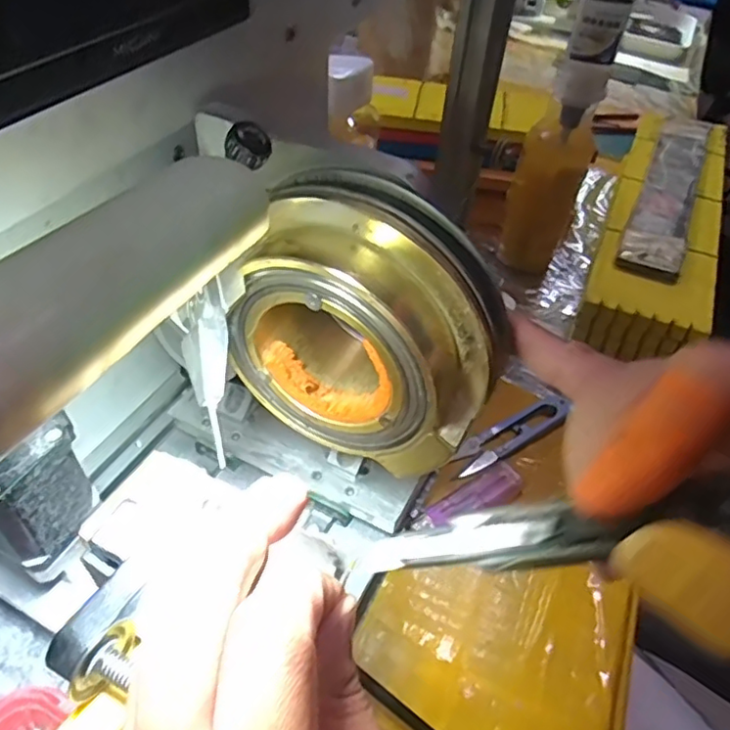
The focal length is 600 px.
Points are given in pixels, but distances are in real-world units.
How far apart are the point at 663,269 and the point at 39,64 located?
397 mm

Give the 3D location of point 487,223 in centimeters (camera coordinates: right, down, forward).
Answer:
(12.2, -14.0, 59.8)

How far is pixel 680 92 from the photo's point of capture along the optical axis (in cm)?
89.8

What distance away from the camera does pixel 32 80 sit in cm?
18.4

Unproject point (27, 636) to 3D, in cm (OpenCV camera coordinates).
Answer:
(-16.7, 13.5, 30.0)

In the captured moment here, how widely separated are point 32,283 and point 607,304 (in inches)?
15.33

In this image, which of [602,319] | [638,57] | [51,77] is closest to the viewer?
[51,77]

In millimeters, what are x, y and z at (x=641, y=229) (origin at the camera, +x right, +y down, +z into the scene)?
(212, -104, 463)

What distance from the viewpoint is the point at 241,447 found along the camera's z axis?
333 mm

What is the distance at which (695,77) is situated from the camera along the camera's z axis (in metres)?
0.943

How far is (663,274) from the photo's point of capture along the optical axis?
427 millimetres

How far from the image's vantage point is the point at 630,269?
436 mm

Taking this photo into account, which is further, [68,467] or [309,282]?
[68,467]

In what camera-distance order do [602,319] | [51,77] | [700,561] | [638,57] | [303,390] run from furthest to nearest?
[638,57]
[602,319]
[303,390]
[51,77]
[700,561]

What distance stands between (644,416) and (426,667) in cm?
19.9

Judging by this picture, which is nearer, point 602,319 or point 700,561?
point 700,561

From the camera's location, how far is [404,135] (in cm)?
55.8

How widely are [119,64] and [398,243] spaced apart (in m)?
0.118

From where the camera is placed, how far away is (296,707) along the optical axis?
137mm

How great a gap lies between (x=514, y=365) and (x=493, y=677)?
0.750 ft

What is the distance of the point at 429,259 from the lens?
7.99 inches

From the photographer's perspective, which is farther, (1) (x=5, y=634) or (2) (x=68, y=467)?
(1) (x=5, y=634)

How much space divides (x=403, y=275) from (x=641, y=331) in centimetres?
26.5
